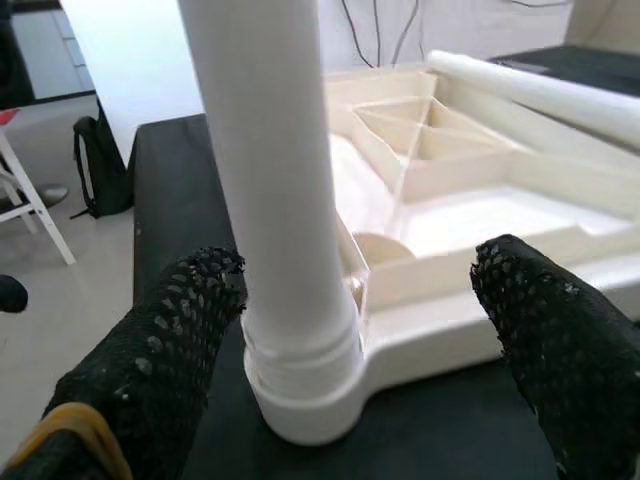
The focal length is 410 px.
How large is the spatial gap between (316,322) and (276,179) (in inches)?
2.16

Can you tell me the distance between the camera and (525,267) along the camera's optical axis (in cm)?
8.3

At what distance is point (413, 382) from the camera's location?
175mm

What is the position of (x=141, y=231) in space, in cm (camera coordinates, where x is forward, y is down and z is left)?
(29.7, -0.5, 13.5)

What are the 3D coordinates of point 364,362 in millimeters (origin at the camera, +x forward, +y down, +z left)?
(161, 50, -17)

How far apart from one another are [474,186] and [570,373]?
24.2 cm

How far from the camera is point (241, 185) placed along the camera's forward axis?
12.3 cm

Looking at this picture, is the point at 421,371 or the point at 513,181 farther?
the point at 513,181

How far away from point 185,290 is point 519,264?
0.068 meters

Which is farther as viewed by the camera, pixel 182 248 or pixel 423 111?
pixel 423 111

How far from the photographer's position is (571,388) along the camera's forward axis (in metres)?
0.064

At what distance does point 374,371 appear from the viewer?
0.165m

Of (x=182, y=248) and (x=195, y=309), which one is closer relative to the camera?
(x=195, y=309)

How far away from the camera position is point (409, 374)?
172mm

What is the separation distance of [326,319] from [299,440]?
0.054m

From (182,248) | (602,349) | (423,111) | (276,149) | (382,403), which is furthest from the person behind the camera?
(423,111)

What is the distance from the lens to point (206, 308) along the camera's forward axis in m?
0.080

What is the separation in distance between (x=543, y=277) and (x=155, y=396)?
0.237ft

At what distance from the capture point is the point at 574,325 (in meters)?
0.068

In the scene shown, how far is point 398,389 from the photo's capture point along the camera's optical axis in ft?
0.570

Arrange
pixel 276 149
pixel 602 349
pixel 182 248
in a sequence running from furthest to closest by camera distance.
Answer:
pixel 182 248, pixel 276 149, pixel 602 349

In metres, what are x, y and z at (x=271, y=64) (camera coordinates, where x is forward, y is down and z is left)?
(0.105, -0.046, 0.013)

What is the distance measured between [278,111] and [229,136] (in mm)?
17
